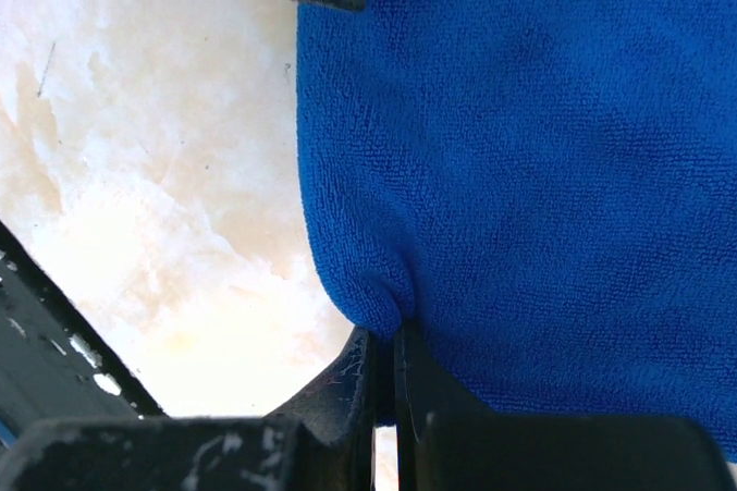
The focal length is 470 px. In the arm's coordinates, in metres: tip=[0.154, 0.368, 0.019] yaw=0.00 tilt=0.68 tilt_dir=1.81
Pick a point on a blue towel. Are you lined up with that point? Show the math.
Blue towel: pixel (582, 160)
Where the gripper would land, going straight down: (392, 329)
Error right in the image: about 0.052 m
Error up in the image: about 0.052 m
Image right, in the arm's axes = (cos(yaw), sin(yaw)) = (cos(0.00), sin(0.00)) = (1.000, 0.000)
Image up, in the arm's axes = (-sin(yaw), cos(yaw)) = (0.000, 1.000)
Move = error right * image right + error up * image up = 0.052 * (1.000, 0.000) + 0.052 * (0.000, 1.000) = (0.052, 0.052) m
Goal = tip + move = (0.154, 0.368) + (0.052, 0.052) = (0.206, 0.420) m
Distance to move = sqrt(0.052^2 + 0.052^2) = 0.074 m
Lined up (within 0.02 m)? 0.074 >= 0.02, so no
